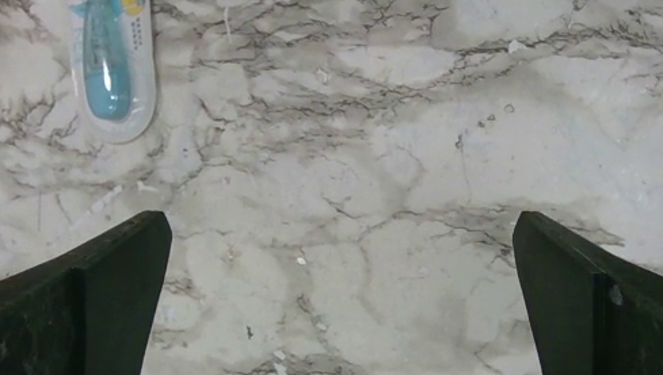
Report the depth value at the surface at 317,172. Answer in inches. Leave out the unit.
15.3
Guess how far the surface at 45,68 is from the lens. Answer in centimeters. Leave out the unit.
45.8
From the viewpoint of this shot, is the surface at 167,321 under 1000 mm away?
yep
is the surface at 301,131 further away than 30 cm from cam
yep
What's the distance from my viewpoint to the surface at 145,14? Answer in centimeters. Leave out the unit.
42.1
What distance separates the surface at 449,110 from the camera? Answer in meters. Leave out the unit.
0.358
